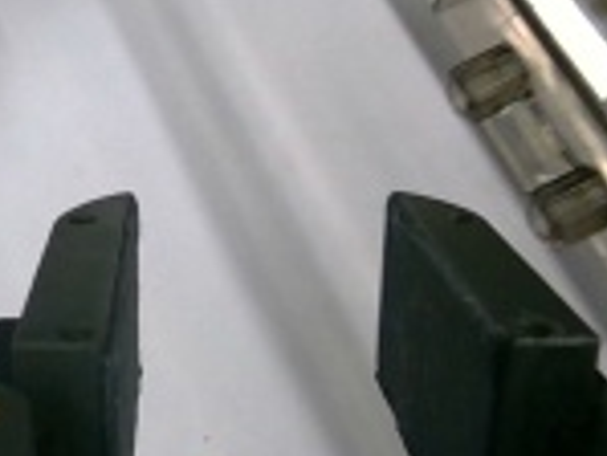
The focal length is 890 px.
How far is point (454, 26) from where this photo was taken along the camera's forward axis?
16.8 cm

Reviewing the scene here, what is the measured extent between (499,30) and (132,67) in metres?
0.122

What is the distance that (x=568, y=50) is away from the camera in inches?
5.70

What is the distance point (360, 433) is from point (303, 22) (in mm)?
114

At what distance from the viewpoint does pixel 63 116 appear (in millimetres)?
237

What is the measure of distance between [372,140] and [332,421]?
75 millimetres

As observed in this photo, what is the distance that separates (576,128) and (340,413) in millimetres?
100

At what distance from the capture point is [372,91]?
0.245m

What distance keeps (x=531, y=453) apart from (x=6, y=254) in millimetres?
177

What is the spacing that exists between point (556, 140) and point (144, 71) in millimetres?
130

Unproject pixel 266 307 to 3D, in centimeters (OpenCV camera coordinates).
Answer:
(-1.0, 2.0, 22.4)

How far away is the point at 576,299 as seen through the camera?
9.01 inches

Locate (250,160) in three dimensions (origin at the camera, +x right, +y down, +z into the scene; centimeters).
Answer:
(-1.5, -1.8, 23.7)

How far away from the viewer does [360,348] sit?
223mm

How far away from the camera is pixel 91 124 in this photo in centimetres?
23.7

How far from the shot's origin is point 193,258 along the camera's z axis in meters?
0.227

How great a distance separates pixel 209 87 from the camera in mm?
243

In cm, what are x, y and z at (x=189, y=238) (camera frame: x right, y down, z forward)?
(-3.0, 0.3, 22.9)
